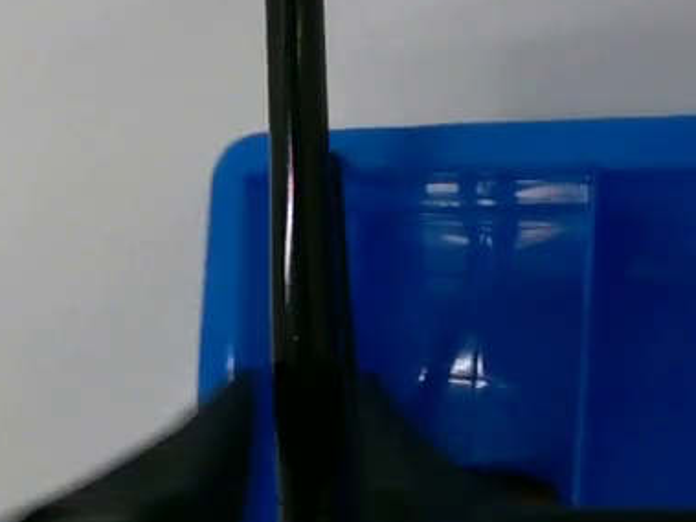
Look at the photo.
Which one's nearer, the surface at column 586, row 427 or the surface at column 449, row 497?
The surface at column 449, row 497.
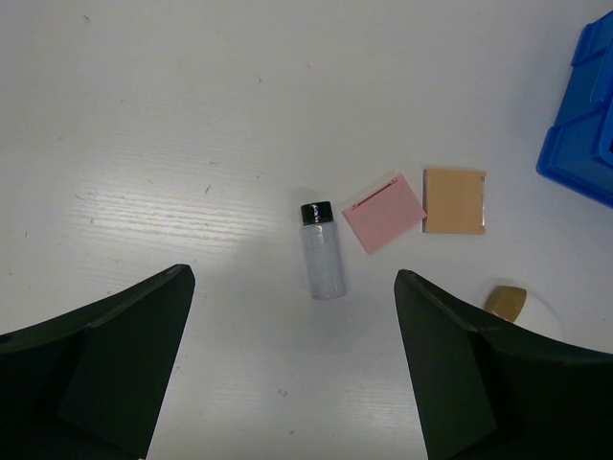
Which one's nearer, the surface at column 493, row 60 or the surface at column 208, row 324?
The surface at column 208, row 324.
